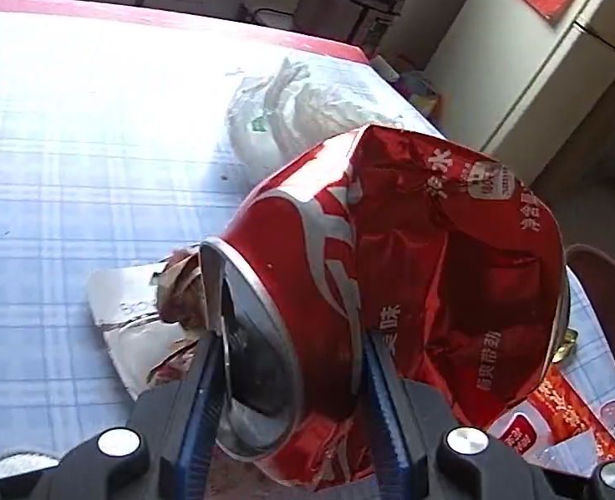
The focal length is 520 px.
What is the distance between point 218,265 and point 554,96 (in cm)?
181.5

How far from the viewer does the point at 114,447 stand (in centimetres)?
7.3

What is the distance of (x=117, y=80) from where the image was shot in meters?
0.45

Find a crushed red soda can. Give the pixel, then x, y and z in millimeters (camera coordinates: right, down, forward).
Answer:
(291, 303), at (-3, 10, 98)

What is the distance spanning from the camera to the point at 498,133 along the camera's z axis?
1.70 metres

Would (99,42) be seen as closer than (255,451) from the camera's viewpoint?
No

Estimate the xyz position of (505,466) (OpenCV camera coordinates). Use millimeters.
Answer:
(31, 33, 70)

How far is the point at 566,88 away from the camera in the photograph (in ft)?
5.22

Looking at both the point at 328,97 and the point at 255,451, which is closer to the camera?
the point at 255,451

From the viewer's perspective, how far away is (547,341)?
12.7 centimetres

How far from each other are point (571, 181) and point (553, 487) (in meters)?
2.48

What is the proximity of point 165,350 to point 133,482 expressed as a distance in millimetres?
228

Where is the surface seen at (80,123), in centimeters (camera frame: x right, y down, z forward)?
(-19.1, -10.5, 39.4)

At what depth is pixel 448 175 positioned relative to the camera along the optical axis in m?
0.13

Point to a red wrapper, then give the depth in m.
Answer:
(466, 287), 0.130 m

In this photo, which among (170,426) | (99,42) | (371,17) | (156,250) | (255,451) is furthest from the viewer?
(371,17)

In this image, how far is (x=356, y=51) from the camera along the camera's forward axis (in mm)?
714

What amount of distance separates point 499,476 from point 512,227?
0.247 feet

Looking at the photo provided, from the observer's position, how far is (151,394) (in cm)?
9.4
